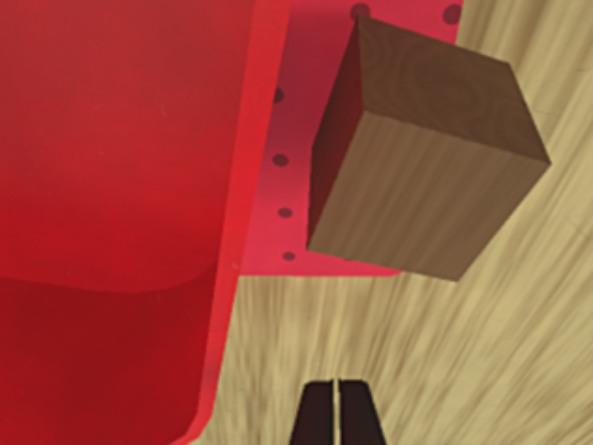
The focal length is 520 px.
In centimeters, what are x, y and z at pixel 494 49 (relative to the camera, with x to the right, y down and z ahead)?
(5.8, -5.0, 15.0)

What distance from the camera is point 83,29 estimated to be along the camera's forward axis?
0.152 m

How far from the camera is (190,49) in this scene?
0.503ft

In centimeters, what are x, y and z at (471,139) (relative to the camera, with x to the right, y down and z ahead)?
(4.0, -1.9, 11.6)

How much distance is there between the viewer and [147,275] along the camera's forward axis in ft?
0.749

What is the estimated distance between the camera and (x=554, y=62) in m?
0.152

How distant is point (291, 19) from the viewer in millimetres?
148

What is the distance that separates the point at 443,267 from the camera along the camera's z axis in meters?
0.146

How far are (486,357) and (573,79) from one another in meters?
0.167

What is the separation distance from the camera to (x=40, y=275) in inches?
9.13

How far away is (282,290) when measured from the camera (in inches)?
9.35

